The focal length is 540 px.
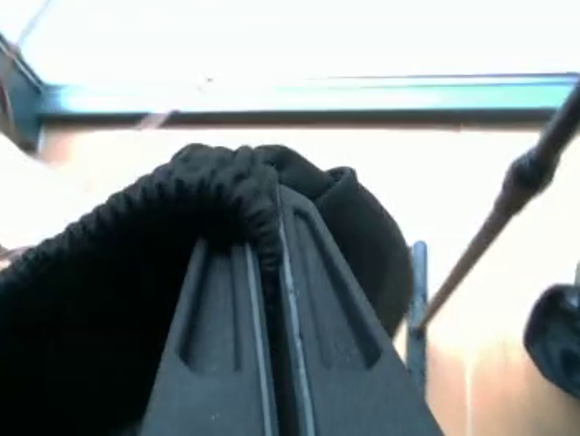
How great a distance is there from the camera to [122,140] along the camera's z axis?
1.520 m

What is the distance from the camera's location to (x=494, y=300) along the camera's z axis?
1221 millimetres

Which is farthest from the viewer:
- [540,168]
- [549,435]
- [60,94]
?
[60,94]

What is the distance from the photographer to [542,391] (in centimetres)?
114.5

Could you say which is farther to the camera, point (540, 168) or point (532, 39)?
point (532, 39)

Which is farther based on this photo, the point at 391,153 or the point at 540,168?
the point at 391,153

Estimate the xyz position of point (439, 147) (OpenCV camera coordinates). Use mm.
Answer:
(358, -172, 1373)

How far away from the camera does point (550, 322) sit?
0.873 m

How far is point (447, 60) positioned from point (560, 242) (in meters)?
0.500

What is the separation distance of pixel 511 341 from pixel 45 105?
139.6 centimetres

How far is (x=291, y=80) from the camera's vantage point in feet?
4.741

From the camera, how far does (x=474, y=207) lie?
1.311 meters

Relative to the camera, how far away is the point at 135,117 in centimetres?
150.0

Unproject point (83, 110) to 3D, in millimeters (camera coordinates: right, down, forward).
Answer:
(-607, -317, 1523)

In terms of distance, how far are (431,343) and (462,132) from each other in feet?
1.733

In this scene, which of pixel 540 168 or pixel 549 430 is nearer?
pixel 540 168

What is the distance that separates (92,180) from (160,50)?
409 millimetres

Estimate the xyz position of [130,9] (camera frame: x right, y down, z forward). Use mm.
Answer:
(-393, -514, 1287)

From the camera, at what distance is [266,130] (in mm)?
1435

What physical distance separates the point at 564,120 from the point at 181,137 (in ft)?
4.013

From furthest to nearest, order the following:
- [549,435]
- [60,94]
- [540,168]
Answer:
1. [60,94]
2. [549,435]
3. [540,168]

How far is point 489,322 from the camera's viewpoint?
120.5 cm

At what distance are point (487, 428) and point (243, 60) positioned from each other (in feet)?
3.429
